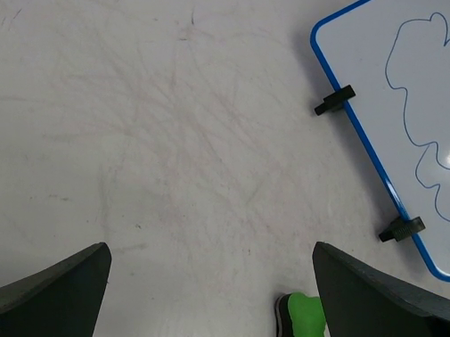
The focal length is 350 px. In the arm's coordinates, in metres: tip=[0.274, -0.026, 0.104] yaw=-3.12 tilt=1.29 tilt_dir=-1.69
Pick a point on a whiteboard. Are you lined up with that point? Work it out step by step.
Whiteboard: at (414, 53)
Going straight down, the gripper lands at: (148, 283)
Offset right in the image ≈ 0.236 m
Offset up in the image ≈ 0.234 m
Image right, in the arm's axes = (cos(yaw), sin(yaw)) = (cos(-3.12), sin(-3.12)) = (-1.000, -0.022)
Image up, in the arm's axes = (-sin(yaw), cos(yaw)) = (0.022, -1.000)
Move = offset right × image right + offset up × image up = 0.236 × (-1.000, -0.022) + 0.234 × (0.022, -1.000) = (-0.231, -0.239) m
New position = tip + move = (0.274, -0.026) + (-0.231, -0.239) = (0.043, -0.265) m
Distance to move = √((-0.231)² + (-0.239)²) = 0.332 m
Lined up (within 0.02 m)? 0.332 ≥ 0.02, so no
